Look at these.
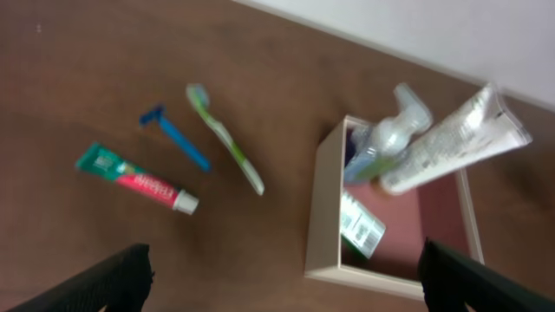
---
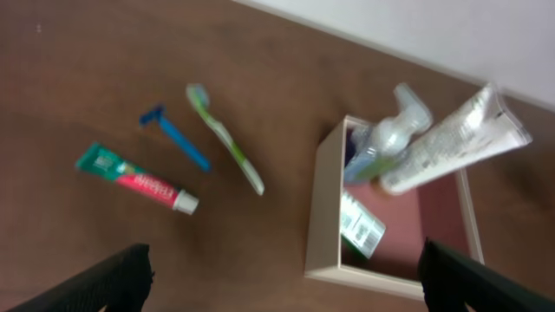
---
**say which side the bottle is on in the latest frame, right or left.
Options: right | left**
right

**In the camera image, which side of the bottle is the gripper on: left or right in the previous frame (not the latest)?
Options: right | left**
left

